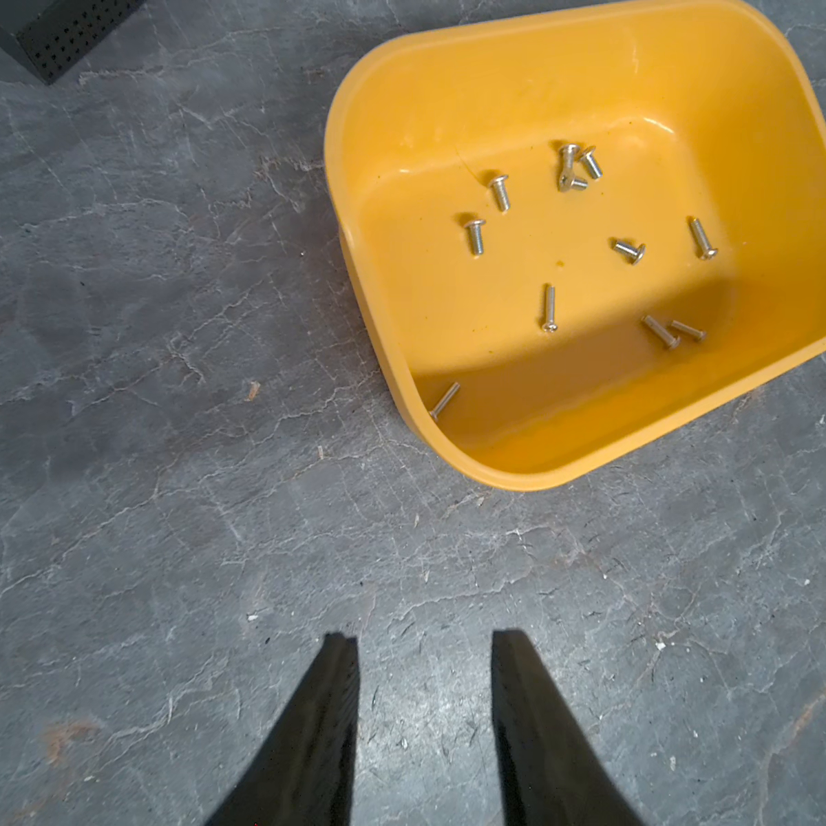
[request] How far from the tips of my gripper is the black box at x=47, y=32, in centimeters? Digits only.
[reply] 24.9
